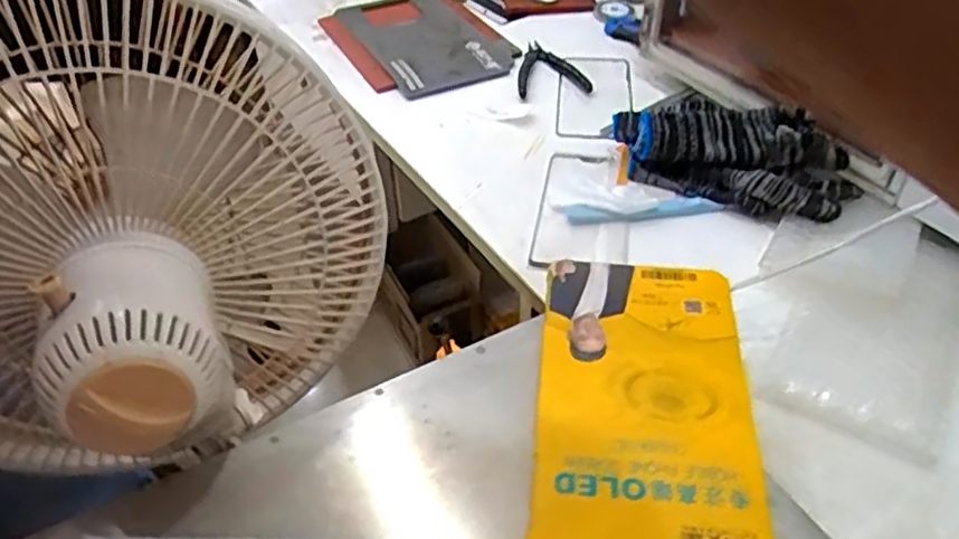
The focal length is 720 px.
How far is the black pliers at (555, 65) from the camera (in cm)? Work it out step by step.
Edges: (517, 85), (593, 85)
Physical span across the view ≈ 8.0 cm
Span in pixels = 593 - 517 = 76 px
Distance from the camera = focal length * physical span / span in pixels = 720 * 8.0 / 76 = 75.8 cm
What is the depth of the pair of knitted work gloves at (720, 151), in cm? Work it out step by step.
Edges: (610, 130), (848, 167)
Physical span across the view ≈ 20.0 cm
Span in pixels = sqrt((848 - 610)^2 + (167 - 130)^2) = 241 px
Distance from the camera = focal length * physical span / span in pixels = 720 * 20.0 / 241 = 59.8 cm
